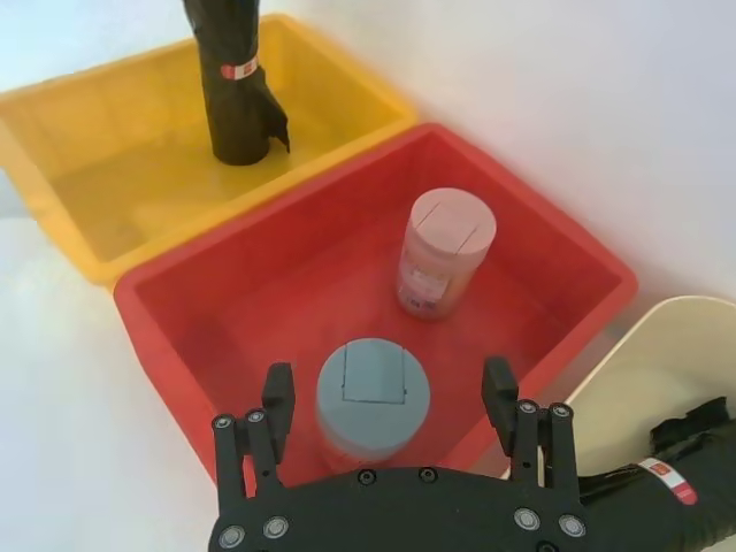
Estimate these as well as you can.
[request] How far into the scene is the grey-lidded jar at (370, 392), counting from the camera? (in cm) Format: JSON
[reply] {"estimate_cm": 19.4}
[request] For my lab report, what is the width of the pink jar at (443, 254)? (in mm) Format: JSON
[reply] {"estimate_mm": 46}
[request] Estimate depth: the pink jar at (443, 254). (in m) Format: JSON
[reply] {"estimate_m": 0.247}
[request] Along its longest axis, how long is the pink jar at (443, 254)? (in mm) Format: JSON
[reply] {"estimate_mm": 87}
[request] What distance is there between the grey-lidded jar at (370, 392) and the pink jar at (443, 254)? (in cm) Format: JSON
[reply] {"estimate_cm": 9.1}
